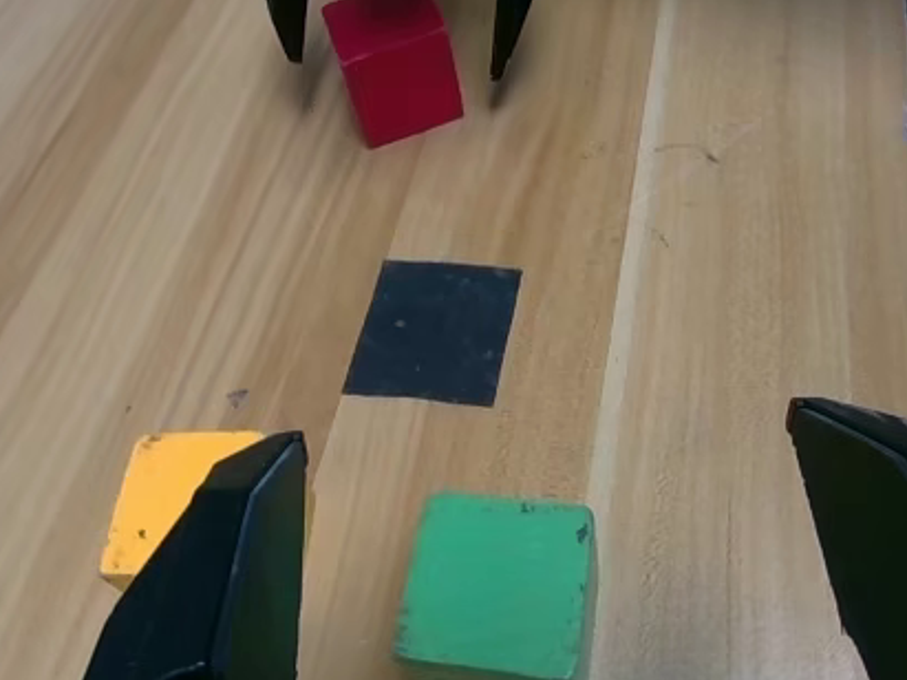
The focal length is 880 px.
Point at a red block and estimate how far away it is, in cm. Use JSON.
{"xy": [387, 29], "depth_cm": 31.2}
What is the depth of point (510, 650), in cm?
18.6
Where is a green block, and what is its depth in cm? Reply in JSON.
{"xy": [499, 595], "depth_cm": 19.2}
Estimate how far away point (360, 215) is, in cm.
31.7
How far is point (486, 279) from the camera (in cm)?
29.1
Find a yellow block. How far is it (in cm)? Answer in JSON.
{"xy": [171, 462], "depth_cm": 22.4}
